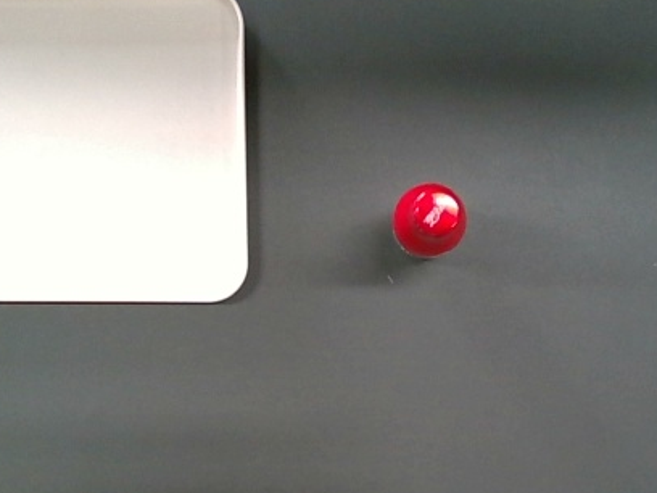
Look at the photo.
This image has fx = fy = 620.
To fit around the bottle, the fingers should spread 52 mm.
Between the bottle and the tray, the lens is nearest to the bottle.
distance from the tray at (41, 145) to the bottle at (427, 221) is roughly 352 mm
